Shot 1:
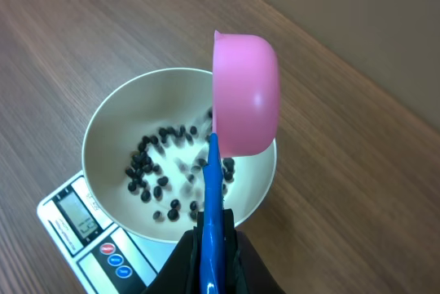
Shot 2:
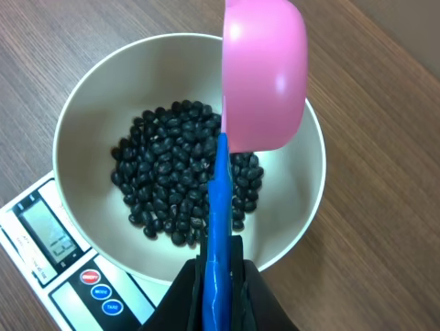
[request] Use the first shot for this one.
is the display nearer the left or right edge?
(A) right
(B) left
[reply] (B) left
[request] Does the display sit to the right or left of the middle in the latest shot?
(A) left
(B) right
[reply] (A) left
